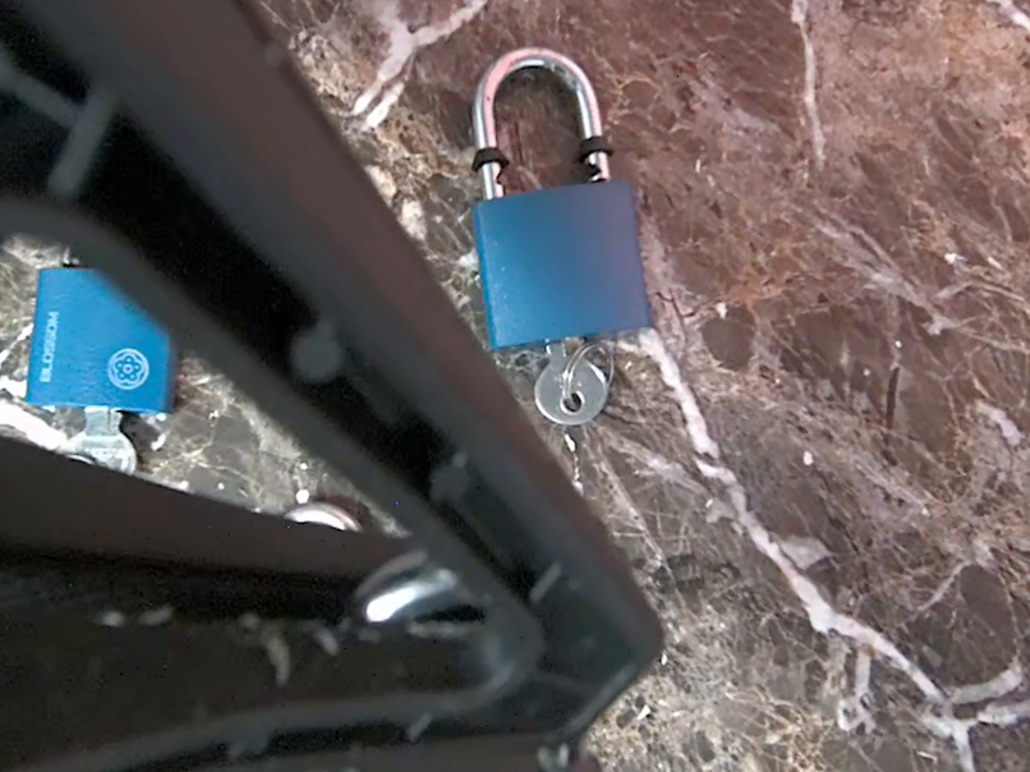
Measure the straight-line distance from the shackle near (551,63) to the padlock near (560,239). Report lengths in cm. Answer: 5.2
What's the actual width across the padlock near (560,239)? Report lengths in cm. Answer: 4.2
Find the depth of the shackle. Report lengths in cm. Answer: 24.6
Before I go further, how long is the padlock near (560,239)? Report lengths in cm. Answer: 8.2
